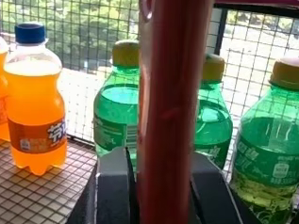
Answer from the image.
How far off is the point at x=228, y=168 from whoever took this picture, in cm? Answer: 37 centimeters, roughly.
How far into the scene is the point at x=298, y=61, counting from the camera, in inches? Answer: Roughly 12 inches from the viewpoint.
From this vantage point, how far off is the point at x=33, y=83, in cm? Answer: The camera is 36 centimeters from the point at x=33, y=83.
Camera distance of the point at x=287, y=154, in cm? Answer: 30 centimeters, roughly.
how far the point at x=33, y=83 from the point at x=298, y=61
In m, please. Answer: Close to 0.24 meters.
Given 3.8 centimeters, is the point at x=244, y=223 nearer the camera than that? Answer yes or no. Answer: no
